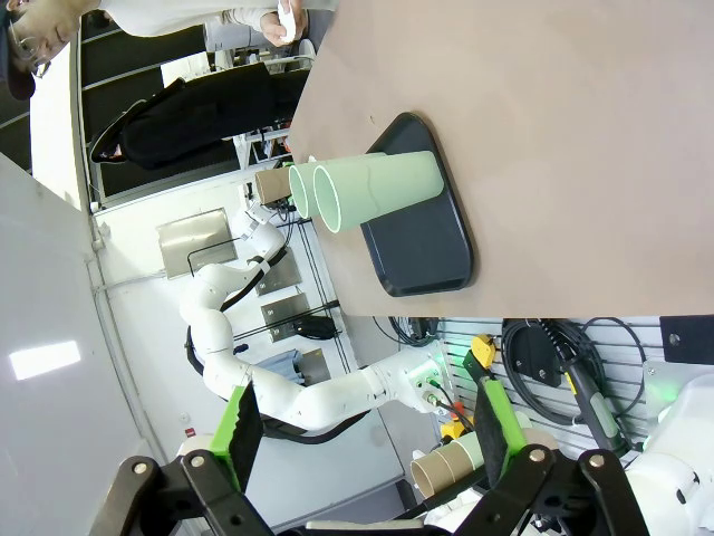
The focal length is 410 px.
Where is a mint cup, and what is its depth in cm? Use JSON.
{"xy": [358, 190], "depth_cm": 47.2}
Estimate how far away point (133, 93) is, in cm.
373.6
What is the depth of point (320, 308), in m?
4.220
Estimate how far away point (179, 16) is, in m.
0.692
